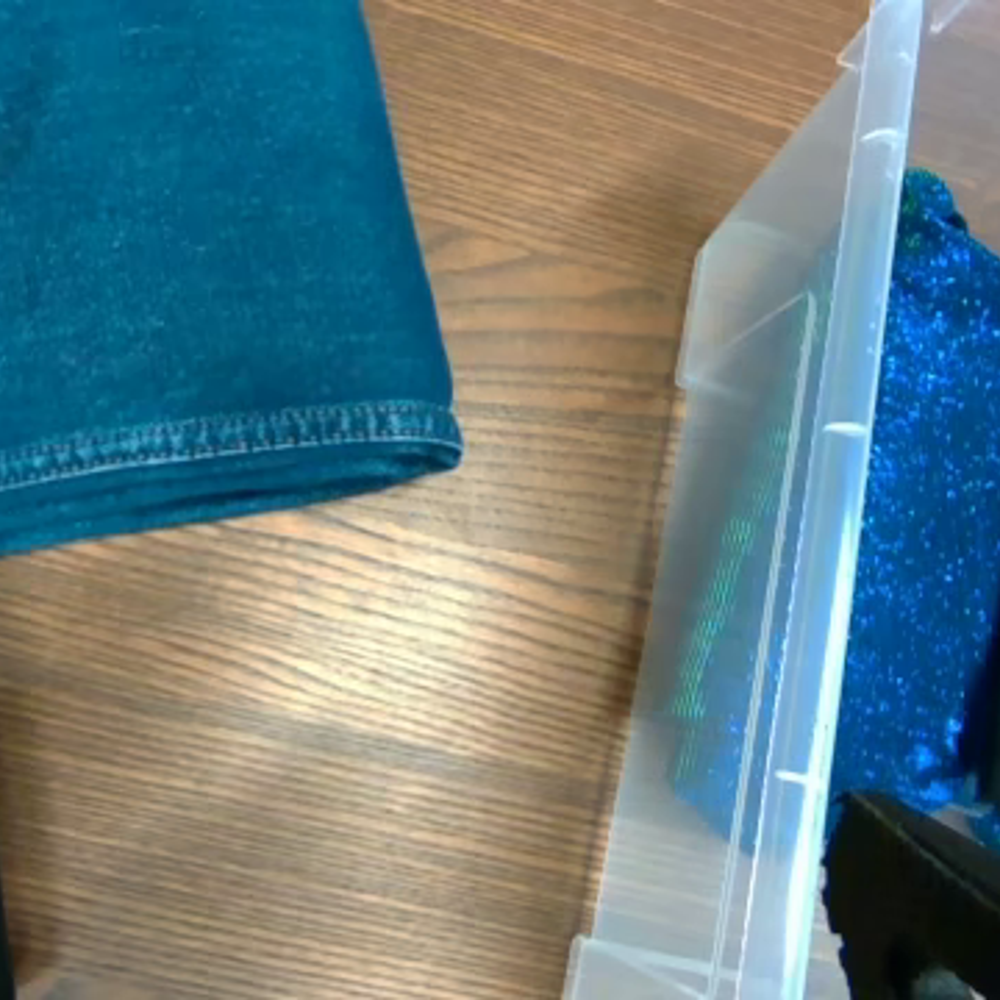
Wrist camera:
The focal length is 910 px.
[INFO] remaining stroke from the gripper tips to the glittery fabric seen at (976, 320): 22.9cm
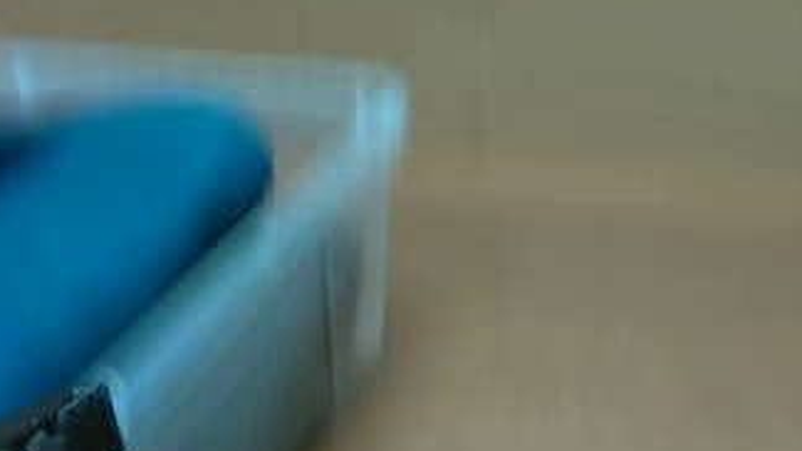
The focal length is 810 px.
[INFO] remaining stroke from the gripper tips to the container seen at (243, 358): 16.0cm
